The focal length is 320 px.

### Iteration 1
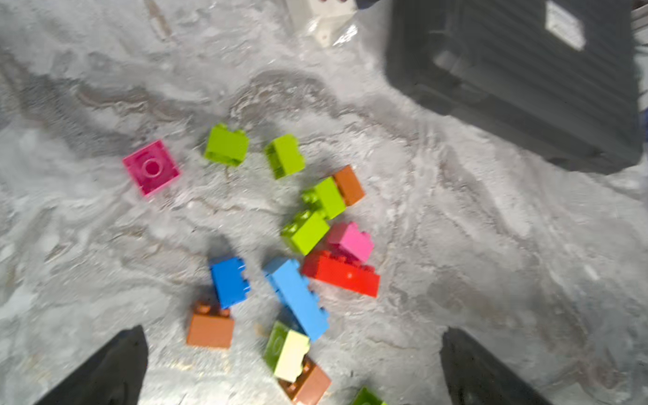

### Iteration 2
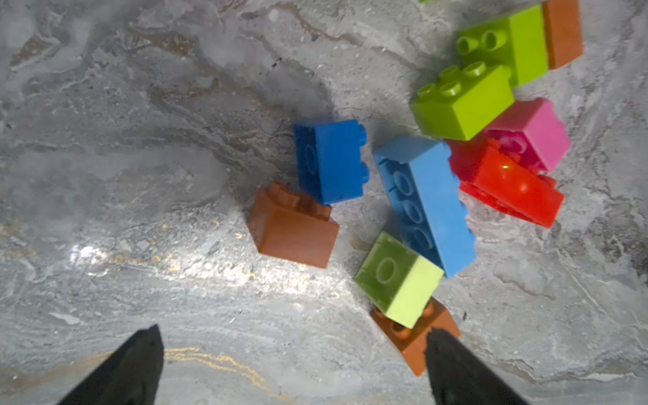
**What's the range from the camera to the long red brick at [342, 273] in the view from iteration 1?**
29 cm.

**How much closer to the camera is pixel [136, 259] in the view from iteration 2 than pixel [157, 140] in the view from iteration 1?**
9 cm.


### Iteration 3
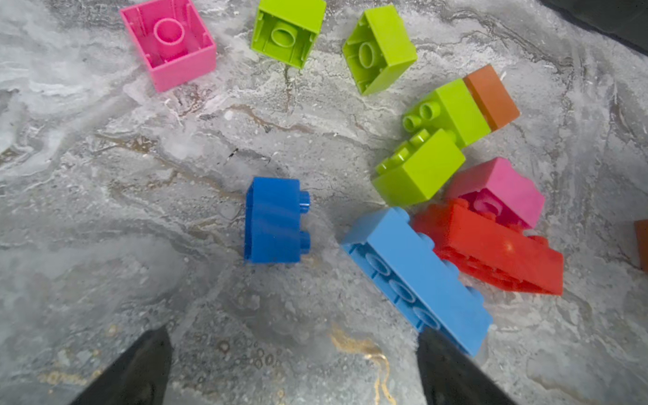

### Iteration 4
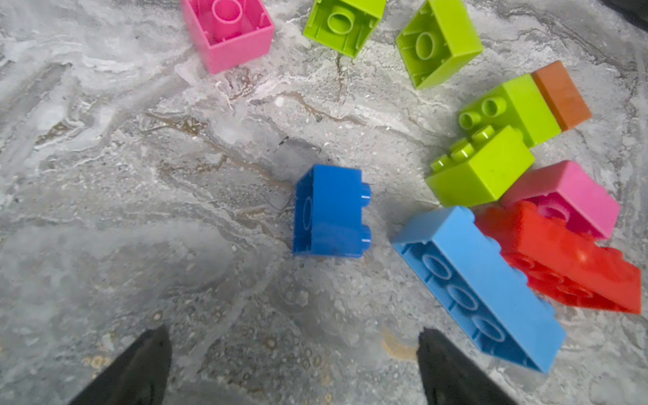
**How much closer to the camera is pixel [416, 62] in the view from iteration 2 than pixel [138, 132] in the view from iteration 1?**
7 cm.

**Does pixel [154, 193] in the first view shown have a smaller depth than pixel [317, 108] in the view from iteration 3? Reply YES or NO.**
NO.

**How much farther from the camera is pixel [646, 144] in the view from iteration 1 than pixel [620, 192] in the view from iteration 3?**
46 cm.

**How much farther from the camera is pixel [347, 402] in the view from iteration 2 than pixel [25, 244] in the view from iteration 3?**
9 cm.

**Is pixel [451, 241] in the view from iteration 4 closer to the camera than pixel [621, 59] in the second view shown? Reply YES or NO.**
YES.

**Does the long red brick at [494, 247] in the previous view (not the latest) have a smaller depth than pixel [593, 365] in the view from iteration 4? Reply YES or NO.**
YES.

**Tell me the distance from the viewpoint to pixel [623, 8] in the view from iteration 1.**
50 cm.

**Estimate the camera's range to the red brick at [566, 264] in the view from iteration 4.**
15 cm.

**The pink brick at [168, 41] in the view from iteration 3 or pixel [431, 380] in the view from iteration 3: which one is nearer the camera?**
Pixel [431, 380] in the view from iteration 3.

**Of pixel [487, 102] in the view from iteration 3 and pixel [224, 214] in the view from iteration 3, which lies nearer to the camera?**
Pixel [224, 214] in the view from iteration 3.

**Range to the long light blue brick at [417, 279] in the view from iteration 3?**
14 cm.

